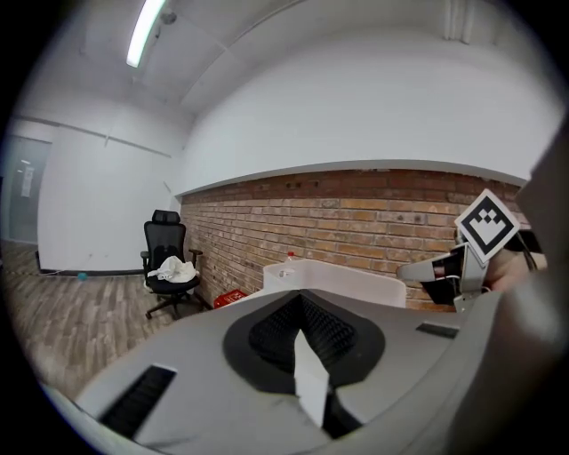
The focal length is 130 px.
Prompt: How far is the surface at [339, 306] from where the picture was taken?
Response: 7.5 cm.

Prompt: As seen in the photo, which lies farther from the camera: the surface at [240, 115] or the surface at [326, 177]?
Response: The surface at [240, 115].

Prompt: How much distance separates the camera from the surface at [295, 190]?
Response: 81.7 cm.

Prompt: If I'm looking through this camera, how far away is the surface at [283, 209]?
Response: 85.2 cm.

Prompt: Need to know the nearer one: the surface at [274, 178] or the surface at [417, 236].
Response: The surface at [417, 236].

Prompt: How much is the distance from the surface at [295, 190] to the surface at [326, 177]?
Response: 20.6 cm.

